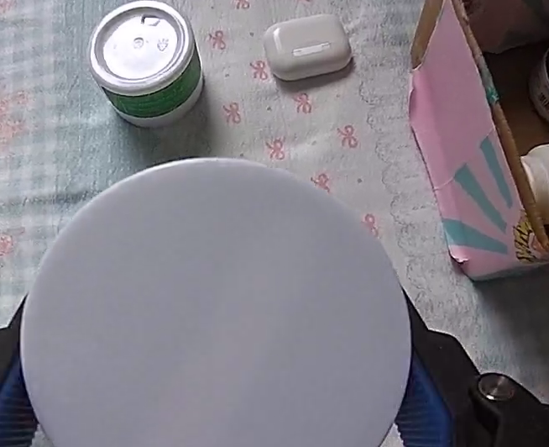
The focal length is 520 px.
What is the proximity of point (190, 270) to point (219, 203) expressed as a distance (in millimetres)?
13

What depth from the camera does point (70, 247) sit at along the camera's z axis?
9.0 centimetres

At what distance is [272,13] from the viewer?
13.65 inches

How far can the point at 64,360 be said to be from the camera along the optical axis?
86mm

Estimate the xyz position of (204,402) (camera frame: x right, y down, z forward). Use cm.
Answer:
(-1.2, 3.2, 8.7)

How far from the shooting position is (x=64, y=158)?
1.017 feet

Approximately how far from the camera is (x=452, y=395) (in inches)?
3.39

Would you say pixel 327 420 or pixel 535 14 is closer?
pixel 327 420

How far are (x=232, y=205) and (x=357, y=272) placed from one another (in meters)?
0.03

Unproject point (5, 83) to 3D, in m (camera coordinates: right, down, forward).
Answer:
(-0.192, -0.097, 0.324)

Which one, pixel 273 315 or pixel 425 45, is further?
pixel 425 45

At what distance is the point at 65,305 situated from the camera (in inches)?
3.45

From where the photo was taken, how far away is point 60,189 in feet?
1.00

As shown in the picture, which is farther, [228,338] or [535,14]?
[535,14]

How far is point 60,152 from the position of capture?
0.31 meters

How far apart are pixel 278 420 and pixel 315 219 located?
37 mm

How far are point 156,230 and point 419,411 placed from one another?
0.06 m
